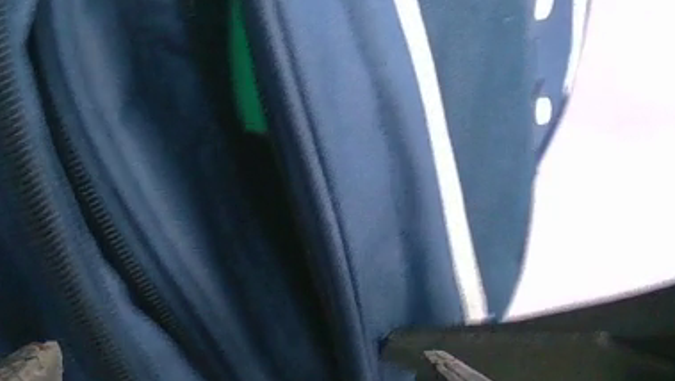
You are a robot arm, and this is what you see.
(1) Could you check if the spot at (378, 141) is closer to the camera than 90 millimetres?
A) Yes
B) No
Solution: B) No
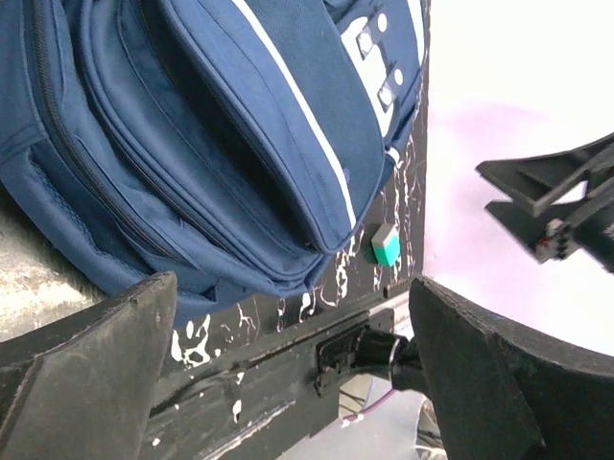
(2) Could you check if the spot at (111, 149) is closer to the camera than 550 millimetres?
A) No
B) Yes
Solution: B) Yes
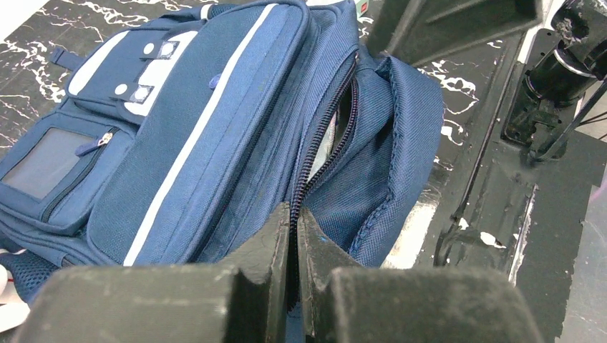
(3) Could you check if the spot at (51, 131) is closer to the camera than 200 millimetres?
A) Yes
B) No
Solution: B) No
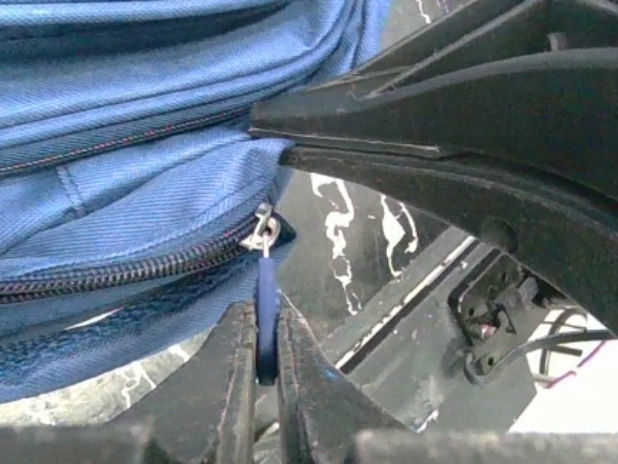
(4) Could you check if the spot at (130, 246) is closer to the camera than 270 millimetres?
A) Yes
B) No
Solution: A) Yes
